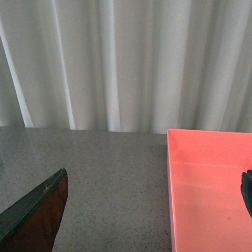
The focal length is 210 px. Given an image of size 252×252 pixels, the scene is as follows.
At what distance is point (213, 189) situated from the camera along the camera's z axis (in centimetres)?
48.0

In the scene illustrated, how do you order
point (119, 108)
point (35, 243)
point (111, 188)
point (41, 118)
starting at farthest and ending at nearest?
1. point (41, 118)
2. point (119, 108)
3. point (111, 188)
4. point (35, 243)

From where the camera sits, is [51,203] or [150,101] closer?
[51,203]

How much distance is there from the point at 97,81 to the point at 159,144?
288mm

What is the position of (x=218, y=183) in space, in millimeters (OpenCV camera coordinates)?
(225, 141, 495)

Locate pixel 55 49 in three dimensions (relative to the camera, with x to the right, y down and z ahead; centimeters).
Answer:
(-21.3, -23.0, 63.8)

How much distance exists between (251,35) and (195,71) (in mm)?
168

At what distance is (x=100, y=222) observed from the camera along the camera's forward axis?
41.9 cm

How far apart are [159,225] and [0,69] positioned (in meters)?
0.684

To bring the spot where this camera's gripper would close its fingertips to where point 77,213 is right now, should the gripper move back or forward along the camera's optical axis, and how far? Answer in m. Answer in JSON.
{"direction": "forward", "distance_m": 0.340}

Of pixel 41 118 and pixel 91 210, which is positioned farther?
pixel 41 118

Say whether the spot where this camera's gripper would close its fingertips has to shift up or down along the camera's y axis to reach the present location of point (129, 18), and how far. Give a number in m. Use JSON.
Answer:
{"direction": "up", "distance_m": 0.308}

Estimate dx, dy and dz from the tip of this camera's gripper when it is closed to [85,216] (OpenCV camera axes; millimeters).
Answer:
(-96, 164, 331)

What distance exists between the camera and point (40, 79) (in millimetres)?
694

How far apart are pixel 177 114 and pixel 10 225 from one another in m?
0.639

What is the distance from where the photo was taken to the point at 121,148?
2.110ft

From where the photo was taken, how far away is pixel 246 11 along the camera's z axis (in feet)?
1.611

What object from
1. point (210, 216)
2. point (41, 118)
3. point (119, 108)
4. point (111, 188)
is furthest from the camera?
point (41, 118)

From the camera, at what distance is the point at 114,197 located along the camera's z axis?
1.553 feet

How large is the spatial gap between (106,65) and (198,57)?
273 mm

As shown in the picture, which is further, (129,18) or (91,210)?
(129,18)

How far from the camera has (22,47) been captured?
62.6 centimetres

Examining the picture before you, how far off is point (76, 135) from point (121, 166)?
229 mm

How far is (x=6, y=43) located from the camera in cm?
60.5

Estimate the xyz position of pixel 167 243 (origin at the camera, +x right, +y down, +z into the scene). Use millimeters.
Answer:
(76, 216, 374)

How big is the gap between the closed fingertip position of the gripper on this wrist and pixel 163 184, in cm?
43.0

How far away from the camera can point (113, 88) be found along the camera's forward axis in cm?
65.8
